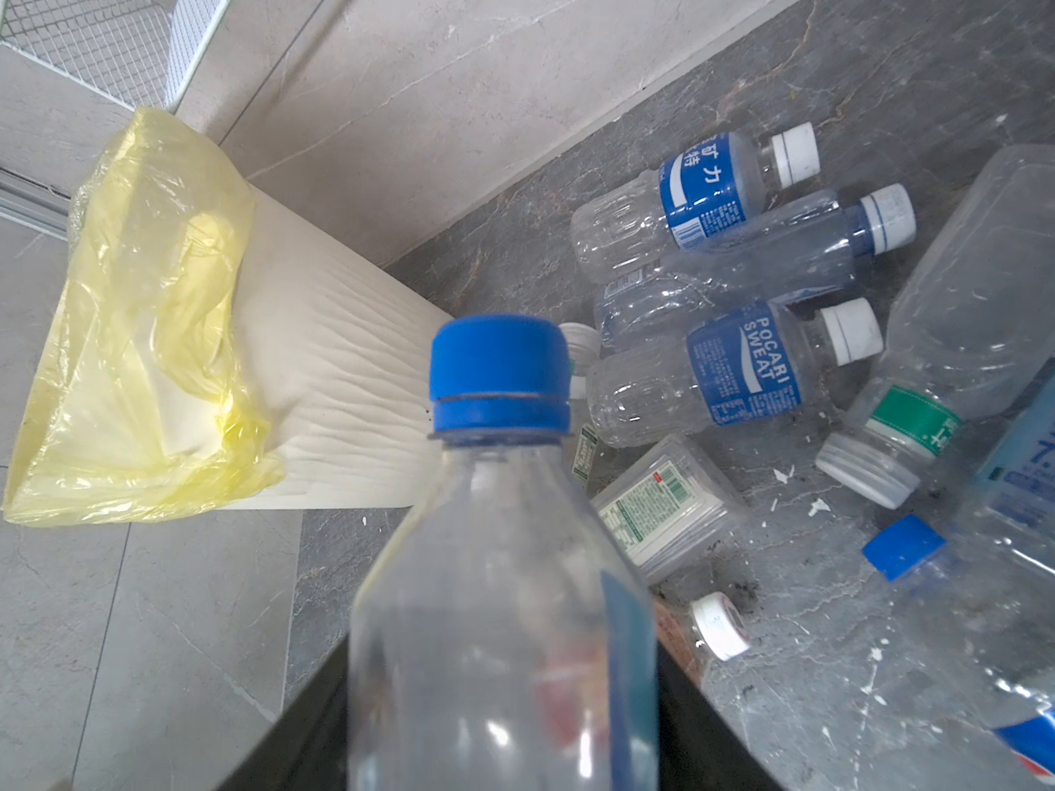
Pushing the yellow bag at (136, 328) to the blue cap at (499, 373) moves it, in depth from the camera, closer
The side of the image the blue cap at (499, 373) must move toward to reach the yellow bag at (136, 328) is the left.
